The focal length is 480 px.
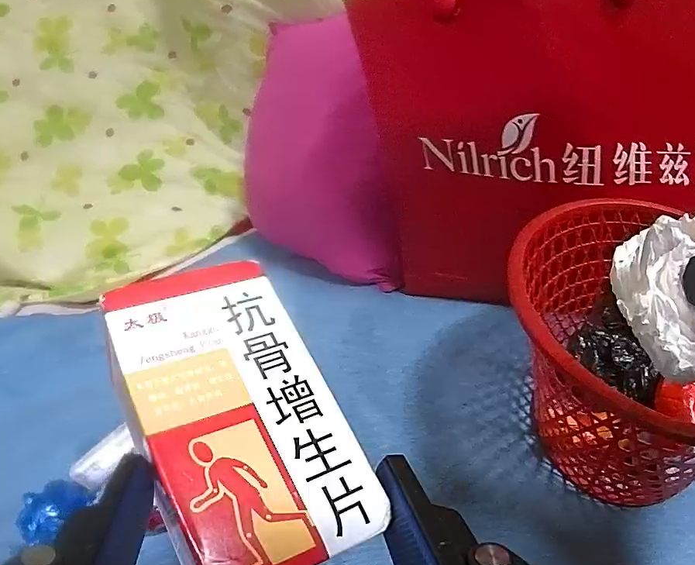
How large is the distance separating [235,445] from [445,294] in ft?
1.473

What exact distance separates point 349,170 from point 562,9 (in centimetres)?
31.1

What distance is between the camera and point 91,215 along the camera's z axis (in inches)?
34.29

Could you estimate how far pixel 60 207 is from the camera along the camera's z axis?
855mm

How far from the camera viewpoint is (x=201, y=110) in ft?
3.116

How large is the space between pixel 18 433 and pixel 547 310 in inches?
24.52

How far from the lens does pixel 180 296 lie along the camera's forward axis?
0.382ft

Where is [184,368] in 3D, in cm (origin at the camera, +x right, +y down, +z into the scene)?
(-3.8, 2.0, 10.5)

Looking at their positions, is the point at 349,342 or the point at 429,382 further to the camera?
the point at 349,342

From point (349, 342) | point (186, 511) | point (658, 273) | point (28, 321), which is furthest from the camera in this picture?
point (28, 321)

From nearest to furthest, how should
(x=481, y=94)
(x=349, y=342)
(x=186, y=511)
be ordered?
(x=186, y=511) < (x=481, y=94) < (x=349, y=342)

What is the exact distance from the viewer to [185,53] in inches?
34.91

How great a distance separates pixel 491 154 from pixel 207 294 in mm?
336

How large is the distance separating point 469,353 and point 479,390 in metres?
0.051

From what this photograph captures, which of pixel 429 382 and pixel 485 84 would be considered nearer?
pixel 485 84

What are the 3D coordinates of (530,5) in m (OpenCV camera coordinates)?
(0.143, -0.205, 0.289)

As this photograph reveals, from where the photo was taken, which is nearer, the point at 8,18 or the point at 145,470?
the point at 145,470

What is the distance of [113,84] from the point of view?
0.893 meters

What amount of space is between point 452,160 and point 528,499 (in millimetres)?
288

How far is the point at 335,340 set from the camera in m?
0.508

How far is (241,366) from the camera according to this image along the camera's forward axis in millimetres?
110

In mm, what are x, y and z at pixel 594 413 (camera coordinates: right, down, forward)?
(141, 67, 234)

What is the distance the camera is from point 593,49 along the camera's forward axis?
0.966ft
